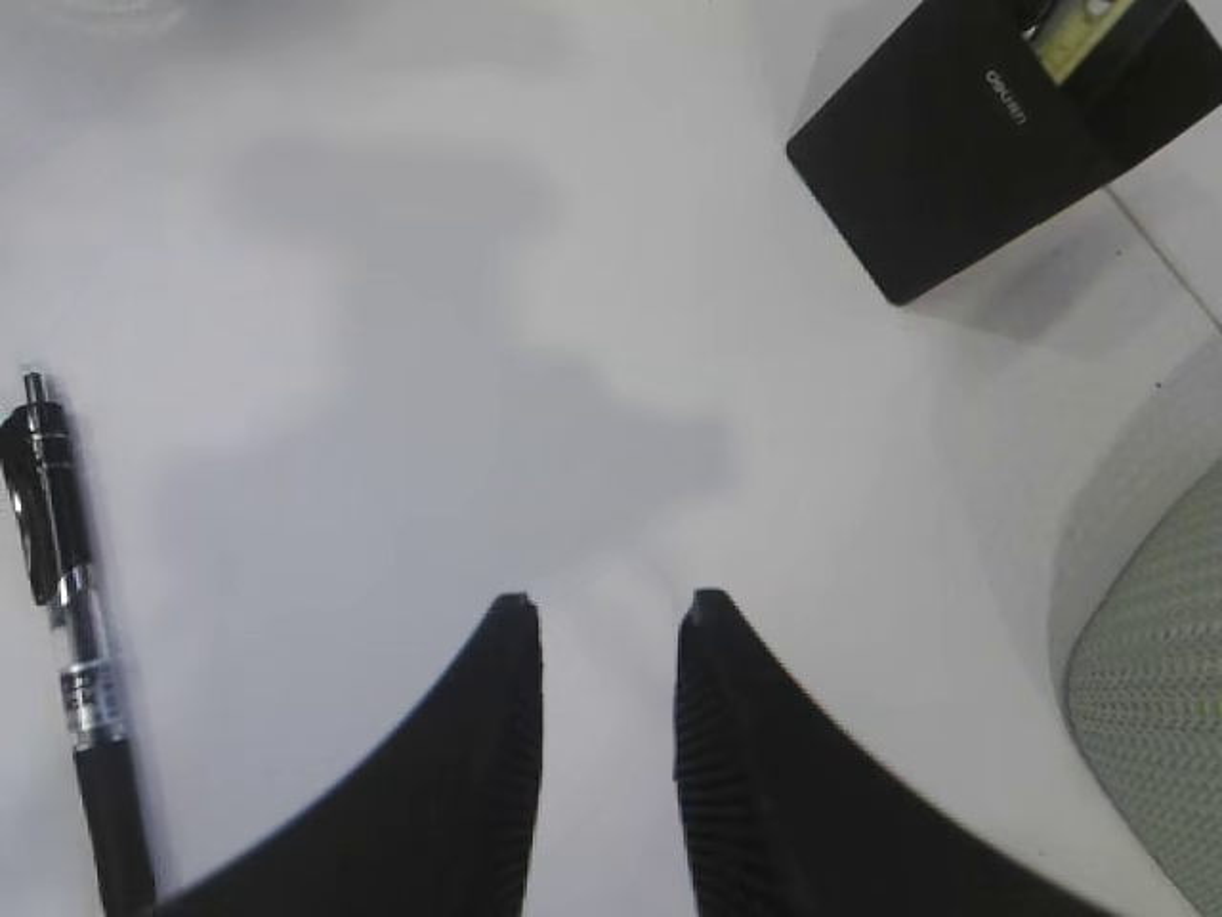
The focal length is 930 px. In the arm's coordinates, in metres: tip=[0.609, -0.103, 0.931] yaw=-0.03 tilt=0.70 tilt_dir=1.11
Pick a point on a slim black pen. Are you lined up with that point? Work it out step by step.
Slim black pen: pixel (35, 438)
Going straight down, the gripper lands at: (416, 619)
Gap right in the image: about -0.094 m
Gap up in the image: about 0.045 m
Image right, in the arm's axes = (cos(yaw), sin(yaw)) = (cos(-0.03), sin(-0.03)) = (1.000, -0.030)
Image up, in the arm's axes = (-sin(yaw), cos(yaw)) = (0.030, 1.000)
Move = gap right * image right + gap up * image up = -0.094 * (1.000, -0.030) + 0.045 * (0.030, 1.000) = (-0.093, 0.048) m
Target = tip + move = (0.609, -0.103) + (-0.093, 0.048) = (0.516, -0.055) m
Length of the move = sqrt((-0.093)^2 + 0.048^2) = 0.105 m
Lined up (within 0.02 m)? 0.105 >= 0.02, so no
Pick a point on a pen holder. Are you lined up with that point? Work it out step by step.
Pen holder: pixel (948, 148)
Going straight down, the gripper lands at: (416, 619)
Gap right in the image: about 0.153 m
Gap up in the image: about 0.142 m
Image right, in the arm's axes = (cos(yaw), sin(yaw)) = (cos(-0.03), sin(-0.03)) = (1.000, -0.030)
Image up, in the arm's axes = (-sin(yaw), cos(yaw)) = (0.030, 1.000)
Move = gap right * image right + gap up * image up = 0.153 * (1.000, -0.030) + 0.142 * (0.030, 1.000) = (0.157, 0.137) m
Target = tip + move = (0.609, -0.103) + (0.157, 0.137) = (0.766, 0.034) m
Length of the move = sqrt(0.157^2 + 0.137^2) = 0.208 m
Lined up (within 0.02 m)? 0.208 >= 0.02, so no
